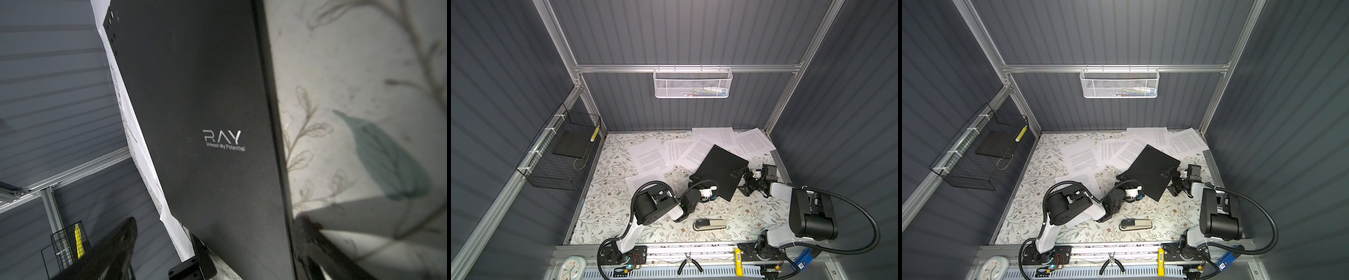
Question: How far must the jaws travel forward to reach the level of the folder @ (205,109)?
Answer: 5.1 cm

Question: how far left or right do the fingers have to go to be in line with the folder @ (205,109)
Answer: Left by 0.6 cm

